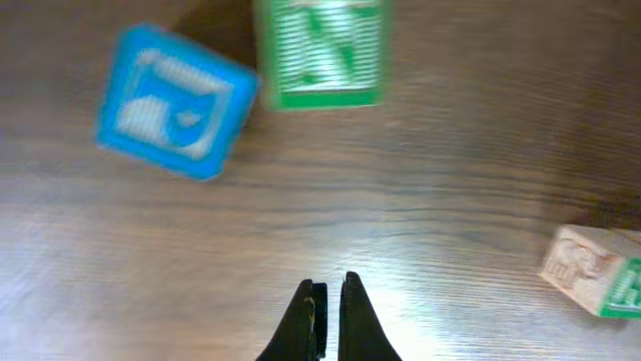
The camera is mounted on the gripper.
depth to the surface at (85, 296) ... 5 inches
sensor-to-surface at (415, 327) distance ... 6 inches
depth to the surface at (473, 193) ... 6 inches
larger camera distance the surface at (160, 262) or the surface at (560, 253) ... the surface at (560, 253)
